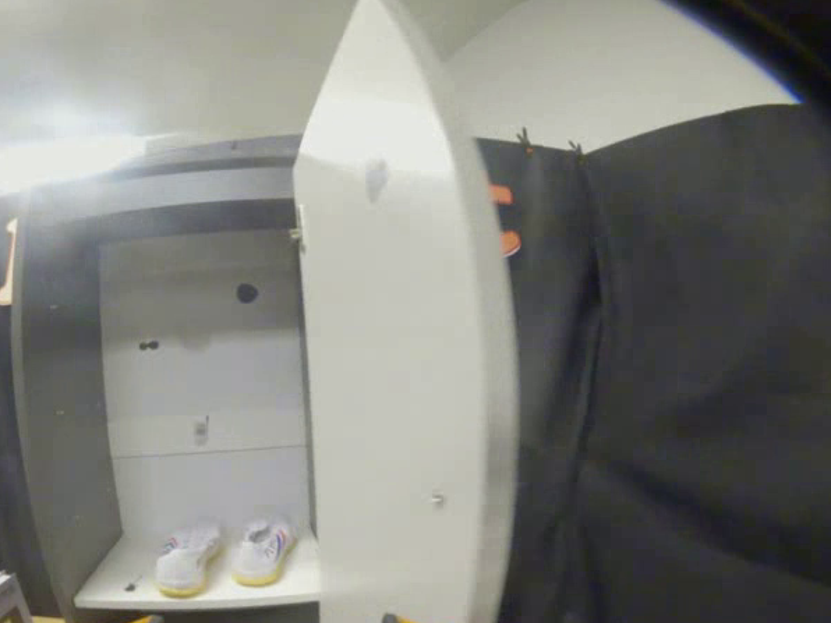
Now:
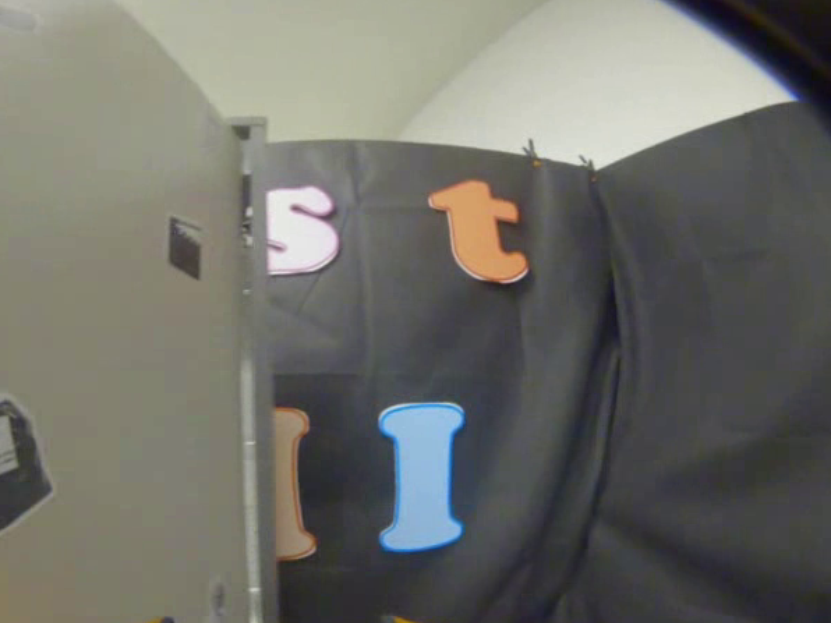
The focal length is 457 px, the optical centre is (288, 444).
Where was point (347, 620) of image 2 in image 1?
hidden
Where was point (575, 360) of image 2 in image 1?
[561, 321]
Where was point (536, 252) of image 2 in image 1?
[527, 228]
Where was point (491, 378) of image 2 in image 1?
hidden
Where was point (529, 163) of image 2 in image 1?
[522, 150]
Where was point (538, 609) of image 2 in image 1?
[539, 536]
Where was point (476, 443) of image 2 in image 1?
hidden
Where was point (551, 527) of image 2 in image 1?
[546, 462]
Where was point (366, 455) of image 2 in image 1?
hidden
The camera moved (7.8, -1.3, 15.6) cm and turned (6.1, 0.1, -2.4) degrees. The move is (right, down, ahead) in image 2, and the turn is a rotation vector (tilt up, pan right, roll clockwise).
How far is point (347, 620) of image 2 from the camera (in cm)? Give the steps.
Same point in image 1: hidden, so can't triangulate
Depth by eye: about 81.2 cm
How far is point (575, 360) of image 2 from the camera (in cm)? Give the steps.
Same point in image 1: (561, 321)
Lens distortion: too large to triangulate
Depth by eye: about 72.8 cm
